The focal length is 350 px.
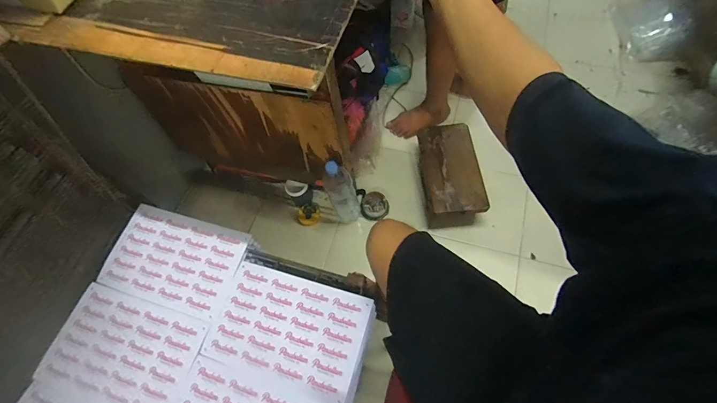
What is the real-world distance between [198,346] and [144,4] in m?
0.656

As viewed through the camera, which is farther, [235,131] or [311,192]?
[311,192]

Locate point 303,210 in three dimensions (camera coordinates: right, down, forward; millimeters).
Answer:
(-194, 33, 1225)

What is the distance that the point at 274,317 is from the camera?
29.84 inches

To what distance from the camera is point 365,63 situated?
0.983 meters

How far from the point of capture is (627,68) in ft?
4.454

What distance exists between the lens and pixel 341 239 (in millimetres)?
1187

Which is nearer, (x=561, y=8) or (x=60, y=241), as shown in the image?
(x=60, y=241)

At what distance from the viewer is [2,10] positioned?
0.580 metres

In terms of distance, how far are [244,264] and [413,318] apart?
43.9 centimetres

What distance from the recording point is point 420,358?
0.542m

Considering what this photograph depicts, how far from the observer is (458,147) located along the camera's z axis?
119.2 centimetres

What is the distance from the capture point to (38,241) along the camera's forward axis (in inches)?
29.73

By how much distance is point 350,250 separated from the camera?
1.169 meters

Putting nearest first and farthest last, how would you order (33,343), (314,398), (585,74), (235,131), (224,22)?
(224,22) < (314,398) < (33,343) < (235,131) < (585,74)

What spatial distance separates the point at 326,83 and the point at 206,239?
1.556 feet

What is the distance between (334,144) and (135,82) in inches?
21.43

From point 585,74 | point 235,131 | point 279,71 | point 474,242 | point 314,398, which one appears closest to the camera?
point 279,71

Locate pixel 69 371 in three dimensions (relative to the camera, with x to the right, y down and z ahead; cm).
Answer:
(-61.0, 36.0, 73.9)

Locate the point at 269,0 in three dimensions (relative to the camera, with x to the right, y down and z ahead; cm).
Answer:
(-14.0, -31.6, 54.8)

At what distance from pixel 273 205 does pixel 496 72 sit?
97.5 cm

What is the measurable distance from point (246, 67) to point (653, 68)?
1.605 meters
